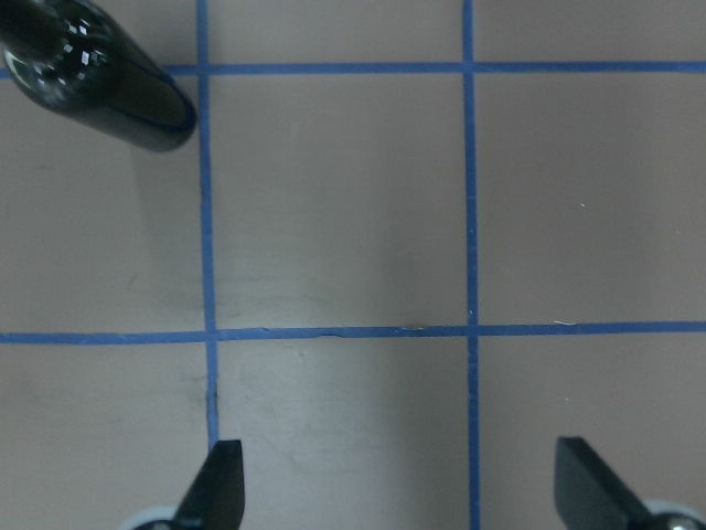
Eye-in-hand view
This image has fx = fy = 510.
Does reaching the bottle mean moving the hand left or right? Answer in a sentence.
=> The bottle lies to the gripper's left.
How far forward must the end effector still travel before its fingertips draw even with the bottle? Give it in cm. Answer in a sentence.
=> The axial distance from the jaws to the bottle is 15.0 centimeters.
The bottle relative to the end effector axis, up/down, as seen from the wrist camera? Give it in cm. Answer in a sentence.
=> In the eye-in-hand camera, the up/down gap between the gripper's aim and the bottle is 16.2 centimeters up.
